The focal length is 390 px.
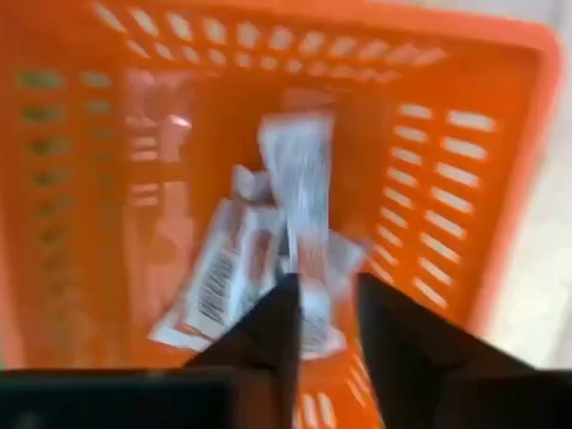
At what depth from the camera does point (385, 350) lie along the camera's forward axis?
78mm

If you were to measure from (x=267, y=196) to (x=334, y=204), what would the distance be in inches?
1.02

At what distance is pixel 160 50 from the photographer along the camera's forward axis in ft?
0.330

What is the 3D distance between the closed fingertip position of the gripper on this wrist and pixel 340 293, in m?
0.028

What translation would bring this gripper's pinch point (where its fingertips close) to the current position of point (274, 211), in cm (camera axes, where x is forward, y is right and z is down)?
(1.1, -1.5, -2.1)

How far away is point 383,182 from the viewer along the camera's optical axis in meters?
0.132

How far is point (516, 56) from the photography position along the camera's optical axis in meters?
0.075

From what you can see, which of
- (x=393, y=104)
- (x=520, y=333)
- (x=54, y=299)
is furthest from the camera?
(x=520, y=333)

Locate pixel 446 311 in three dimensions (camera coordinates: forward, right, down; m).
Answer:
(0.102, 0.043, 0.026)

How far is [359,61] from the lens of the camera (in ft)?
0.310

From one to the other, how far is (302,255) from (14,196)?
0.255ft

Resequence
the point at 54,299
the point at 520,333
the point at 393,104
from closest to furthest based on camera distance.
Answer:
the point at 54,299, the point at 393,104, the point at 520,333

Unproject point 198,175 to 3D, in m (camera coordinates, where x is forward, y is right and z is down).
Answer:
(0.127, -0.029, -0.013)

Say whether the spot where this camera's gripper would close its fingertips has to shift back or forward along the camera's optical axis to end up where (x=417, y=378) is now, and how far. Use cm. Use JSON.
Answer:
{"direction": "back", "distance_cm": 4.6}

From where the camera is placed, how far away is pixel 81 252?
0.104 m

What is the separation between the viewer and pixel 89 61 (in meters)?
0.097

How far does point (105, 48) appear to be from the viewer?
9.7cm

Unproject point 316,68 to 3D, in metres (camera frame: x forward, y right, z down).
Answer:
(0.107, 0.008, -0.040)

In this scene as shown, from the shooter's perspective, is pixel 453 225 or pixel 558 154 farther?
pixel 558 154

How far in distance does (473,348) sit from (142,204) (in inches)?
4.13

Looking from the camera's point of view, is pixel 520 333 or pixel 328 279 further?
pixel 520 333

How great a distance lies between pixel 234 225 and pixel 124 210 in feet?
0.118

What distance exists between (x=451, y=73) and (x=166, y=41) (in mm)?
68

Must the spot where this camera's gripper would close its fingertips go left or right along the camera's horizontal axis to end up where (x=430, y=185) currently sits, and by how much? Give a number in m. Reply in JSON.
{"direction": "right", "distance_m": 0.029}

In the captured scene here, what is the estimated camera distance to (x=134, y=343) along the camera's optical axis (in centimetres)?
14.5
